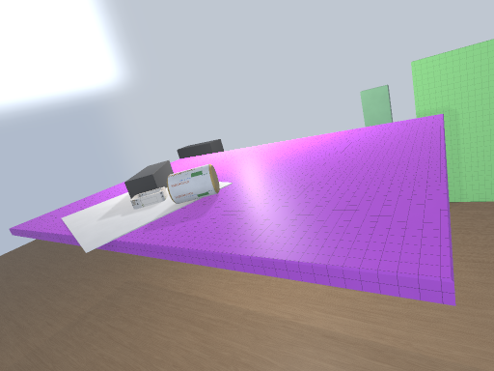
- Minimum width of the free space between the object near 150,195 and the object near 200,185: 6.0 centimeters
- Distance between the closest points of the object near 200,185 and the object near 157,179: 12.9 centimeters
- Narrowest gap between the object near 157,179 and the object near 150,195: 1.7 centimeters
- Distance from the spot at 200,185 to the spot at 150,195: 18.2 centimeters
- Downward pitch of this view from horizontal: 15°
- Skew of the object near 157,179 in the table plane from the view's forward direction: 1°
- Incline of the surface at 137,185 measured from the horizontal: 90°
